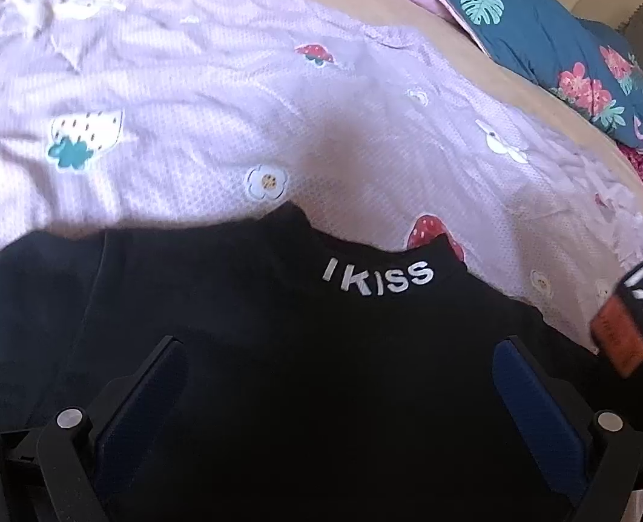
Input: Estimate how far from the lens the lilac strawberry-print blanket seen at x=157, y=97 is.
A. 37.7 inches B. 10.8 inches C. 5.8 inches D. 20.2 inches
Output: B
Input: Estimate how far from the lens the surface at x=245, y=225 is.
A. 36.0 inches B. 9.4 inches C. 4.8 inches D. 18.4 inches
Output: B
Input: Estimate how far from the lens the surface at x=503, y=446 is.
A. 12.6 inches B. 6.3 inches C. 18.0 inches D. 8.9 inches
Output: D
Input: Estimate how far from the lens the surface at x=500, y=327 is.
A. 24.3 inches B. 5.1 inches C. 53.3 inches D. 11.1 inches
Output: D
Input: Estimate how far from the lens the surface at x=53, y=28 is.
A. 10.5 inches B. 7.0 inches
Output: A
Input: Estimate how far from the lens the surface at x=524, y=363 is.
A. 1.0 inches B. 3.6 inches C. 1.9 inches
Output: B
